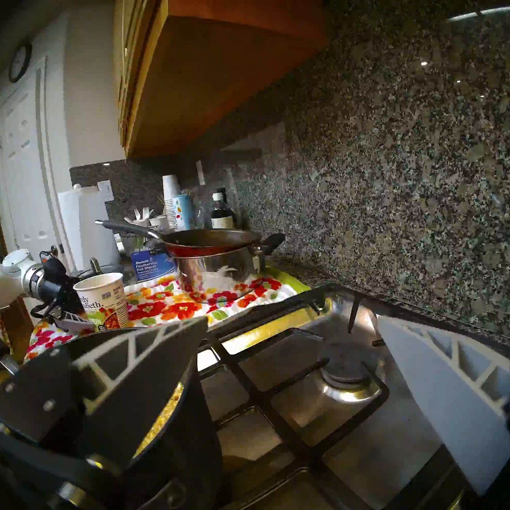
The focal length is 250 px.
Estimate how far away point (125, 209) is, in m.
1.348
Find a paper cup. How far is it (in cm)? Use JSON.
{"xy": [101, 294], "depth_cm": 39.9}
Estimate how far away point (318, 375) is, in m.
0.267
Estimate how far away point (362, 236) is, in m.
0.466
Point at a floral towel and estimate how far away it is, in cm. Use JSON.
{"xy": [156, 301], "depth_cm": 52.2}
